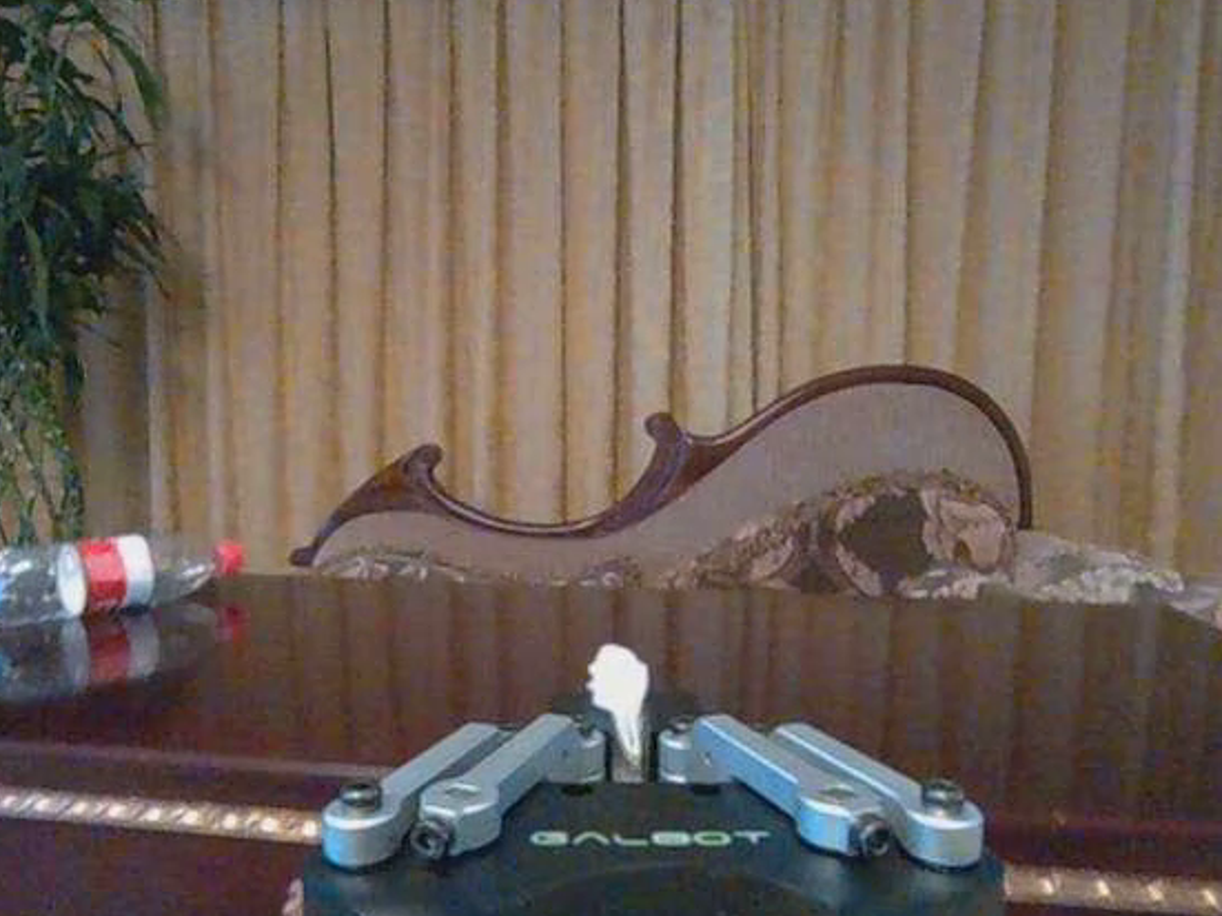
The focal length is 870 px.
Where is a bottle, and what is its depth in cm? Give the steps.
Position in the image: (27, 584)
Opposite edges: (105, 539), (114, 608)
Apparent span = √((114 - 105)² + (608 - 539)²) = 70 px
True span ≈ 5.8 cm
Distance = focal length × true span / apparent span = 870 × 5.8 / 70 = 72.1 cm
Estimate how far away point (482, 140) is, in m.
2.50
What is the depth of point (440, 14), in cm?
249.5
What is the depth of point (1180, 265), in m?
2.28
